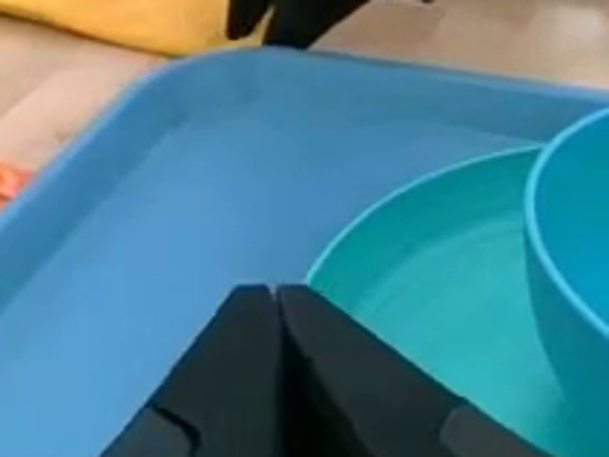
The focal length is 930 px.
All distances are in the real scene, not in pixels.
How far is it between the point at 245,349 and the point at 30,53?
0.477 m

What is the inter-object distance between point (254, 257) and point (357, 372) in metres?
0.295

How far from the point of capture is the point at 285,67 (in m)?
0.465

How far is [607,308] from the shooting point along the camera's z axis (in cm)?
29.6

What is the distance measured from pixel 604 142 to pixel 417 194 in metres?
0.074

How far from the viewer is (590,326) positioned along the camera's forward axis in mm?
220

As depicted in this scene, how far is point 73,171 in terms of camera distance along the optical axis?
15.42 inches

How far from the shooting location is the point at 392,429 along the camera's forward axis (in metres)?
0.073

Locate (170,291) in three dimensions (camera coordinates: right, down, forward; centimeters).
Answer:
(-5.3, 2.4, 35.9)

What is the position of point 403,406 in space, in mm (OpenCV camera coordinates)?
(8, 14, 77)

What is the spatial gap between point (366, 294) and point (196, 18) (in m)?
0.278

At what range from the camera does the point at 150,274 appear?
14.45 inches

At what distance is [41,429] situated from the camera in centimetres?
30.5

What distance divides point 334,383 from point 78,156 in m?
0.334

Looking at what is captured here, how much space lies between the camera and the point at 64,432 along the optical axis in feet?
0.997

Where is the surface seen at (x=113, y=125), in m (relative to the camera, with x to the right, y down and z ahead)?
(-0.089, -0.048, 0.419)

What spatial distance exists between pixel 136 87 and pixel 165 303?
5.21 inches

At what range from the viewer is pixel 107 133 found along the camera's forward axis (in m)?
0.415
